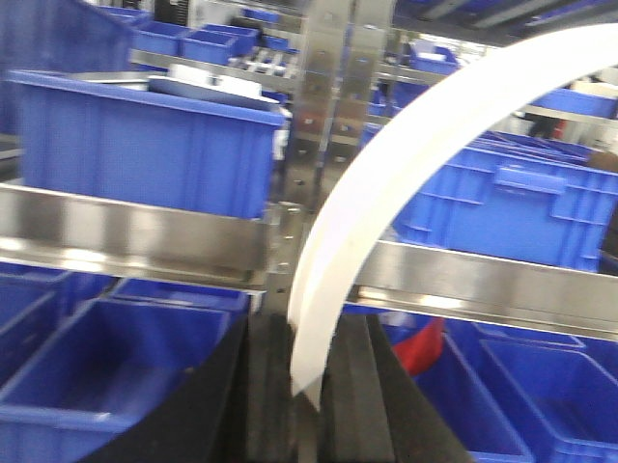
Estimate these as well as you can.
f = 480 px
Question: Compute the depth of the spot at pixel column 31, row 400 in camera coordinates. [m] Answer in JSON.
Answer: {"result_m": 0.867}

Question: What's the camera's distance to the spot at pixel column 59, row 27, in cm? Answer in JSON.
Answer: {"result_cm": 83.4}

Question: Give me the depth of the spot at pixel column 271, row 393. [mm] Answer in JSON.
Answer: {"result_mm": 90}

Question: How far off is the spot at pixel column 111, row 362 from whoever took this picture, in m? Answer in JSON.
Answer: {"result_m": 1.076}

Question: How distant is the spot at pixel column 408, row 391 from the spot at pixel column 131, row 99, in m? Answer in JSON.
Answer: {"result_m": 0.614}

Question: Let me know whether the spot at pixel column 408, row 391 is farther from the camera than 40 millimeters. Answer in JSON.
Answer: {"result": true}

